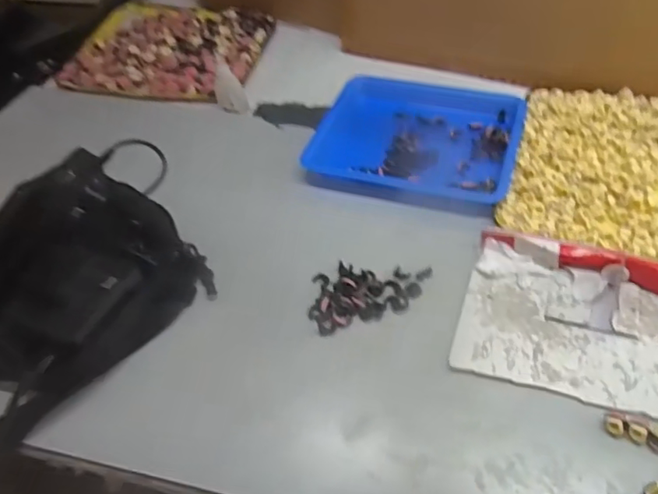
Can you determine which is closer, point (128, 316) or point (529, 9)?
point (128, 316)

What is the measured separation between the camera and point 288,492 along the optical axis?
0.395 meters

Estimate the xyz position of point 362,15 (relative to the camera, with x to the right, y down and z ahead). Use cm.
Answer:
(4.4, -29.0, 67.4)

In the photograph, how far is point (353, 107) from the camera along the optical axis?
63.0 centimetres

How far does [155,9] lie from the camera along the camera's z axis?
2.771ft

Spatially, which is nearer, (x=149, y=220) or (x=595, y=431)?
(x=595, y=431)

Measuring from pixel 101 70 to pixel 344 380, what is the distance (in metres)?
0.555

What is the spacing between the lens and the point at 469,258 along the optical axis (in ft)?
1.577

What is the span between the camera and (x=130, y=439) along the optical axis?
1.401 ft

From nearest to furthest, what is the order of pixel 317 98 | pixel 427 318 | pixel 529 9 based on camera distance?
pixel 427 318
pixel 529 9
pixel 317 98

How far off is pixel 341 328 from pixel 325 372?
0.039 metres

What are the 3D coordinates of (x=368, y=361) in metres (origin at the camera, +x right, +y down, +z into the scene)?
(0.034, 0.092, 0.443)

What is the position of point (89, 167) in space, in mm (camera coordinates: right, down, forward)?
(-198, -69, 503)

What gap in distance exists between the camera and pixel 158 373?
0.463 m

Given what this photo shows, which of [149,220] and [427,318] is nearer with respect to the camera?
[427,318]

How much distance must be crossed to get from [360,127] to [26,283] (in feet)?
1.117

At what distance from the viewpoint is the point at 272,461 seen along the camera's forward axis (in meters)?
0.409

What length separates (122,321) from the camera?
479 millimetres

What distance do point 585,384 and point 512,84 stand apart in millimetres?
385

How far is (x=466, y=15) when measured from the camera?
2.025 ft

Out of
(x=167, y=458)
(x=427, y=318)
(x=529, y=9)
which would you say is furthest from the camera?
(x=529, y=9)

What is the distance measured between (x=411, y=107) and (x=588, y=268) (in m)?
0.287

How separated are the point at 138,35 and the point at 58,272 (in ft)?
1.450
